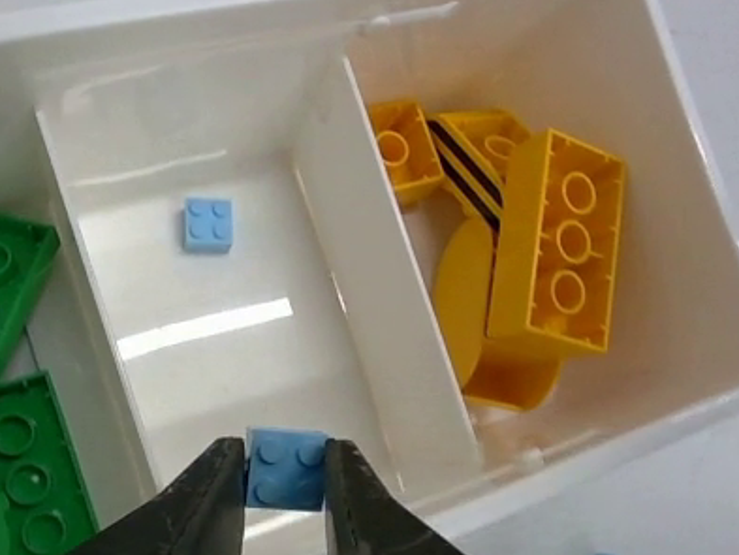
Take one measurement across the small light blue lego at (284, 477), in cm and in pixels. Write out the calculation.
True size: about 1.6 cm
Endpoints: (282, 511), (288, 430)
Apparent size = sqrt((288 - 282)^2 + (511 - 430)^2) = 81 px
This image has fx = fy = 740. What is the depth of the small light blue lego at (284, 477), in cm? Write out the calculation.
Distance from the camera = focal length * true size / apparent size = 740 * 1.6 / 81 = 14.6 cm
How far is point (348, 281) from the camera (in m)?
0.26
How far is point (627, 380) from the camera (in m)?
0.25
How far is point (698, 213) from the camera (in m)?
0.22
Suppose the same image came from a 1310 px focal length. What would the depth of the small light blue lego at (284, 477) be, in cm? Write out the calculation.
Distance from the camera = focal length * true size / apparent size = 1310 * 1.6 / 81 = 25.9 cm
